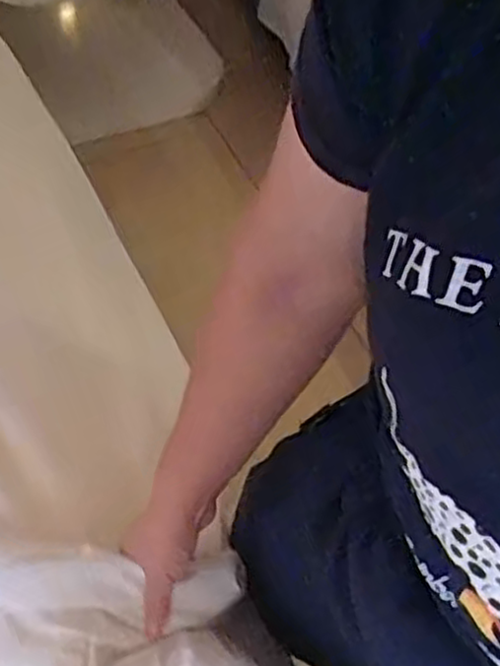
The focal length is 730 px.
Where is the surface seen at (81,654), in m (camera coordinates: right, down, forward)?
(-0.138, 0.266, 0.559)

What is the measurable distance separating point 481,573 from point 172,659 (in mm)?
363

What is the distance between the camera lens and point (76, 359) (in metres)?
0.96

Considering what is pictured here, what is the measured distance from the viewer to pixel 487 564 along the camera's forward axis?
0.28m

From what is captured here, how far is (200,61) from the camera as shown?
164.6cm

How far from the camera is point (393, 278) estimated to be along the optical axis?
27.0 cm

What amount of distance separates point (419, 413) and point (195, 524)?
1.081 feet

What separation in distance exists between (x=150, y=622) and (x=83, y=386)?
43.8 cm

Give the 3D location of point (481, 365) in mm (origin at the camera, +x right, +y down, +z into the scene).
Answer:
(74, 12, 250)

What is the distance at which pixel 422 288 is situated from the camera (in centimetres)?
25.3

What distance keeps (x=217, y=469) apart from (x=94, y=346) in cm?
48.2

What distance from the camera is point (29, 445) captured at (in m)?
0.93

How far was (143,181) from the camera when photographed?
1712 mm

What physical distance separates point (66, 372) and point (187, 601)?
425 mm

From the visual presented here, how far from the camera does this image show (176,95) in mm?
1658

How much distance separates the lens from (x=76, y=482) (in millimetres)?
951

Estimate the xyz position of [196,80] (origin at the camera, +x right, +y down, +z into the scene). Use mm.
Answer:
(-126, -533, 1662)

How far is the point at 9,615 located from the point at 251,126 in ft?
4.64
